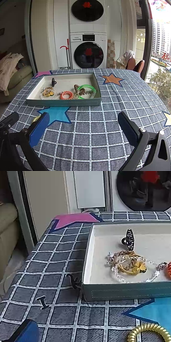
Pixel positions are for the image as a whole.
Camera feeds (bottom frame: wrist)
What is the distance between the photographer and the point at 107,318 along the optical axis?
23.9cm

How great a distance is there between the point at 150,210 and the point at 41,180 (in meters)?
0.826

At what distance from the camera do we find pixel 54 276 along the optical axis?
1.105 ft

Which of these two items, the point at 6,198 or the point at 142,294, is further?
the point at 6,198

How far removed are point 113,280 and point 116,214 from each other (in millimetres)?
297

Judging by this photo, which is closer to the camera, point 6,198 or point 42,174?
point 42,174

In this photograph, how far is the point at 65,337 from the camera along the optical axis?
226mm

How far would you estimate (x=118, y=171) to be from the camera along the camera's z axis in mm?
1191

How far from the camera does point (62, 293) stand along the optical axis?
0.974 ft

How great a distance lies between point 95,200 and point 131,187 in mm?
296

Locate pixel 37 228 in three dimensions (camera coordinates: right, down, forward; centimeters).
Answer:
(-32.9, -19.1, 120.7)

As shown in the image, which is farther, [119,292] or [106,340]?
[119,292]

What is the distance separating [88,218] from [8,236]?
0.702 m

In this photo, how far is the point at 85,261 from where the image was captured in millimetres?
303

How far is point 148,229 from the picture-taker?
0.410 meters

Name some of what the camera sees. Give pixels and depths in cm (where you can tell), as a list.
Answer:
- gold coil hair tie [150,341]
- small black clip [43,302]: 28.9 cm
- grey-green tray [166,288]: 24.1 cm
- yellow charm [128,265]: 31.6 cm

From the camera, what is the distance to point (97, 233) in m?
0.431

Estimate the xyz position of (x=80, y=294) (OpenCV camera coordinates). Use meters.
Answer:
(-0.009, 0.060, 0.285)
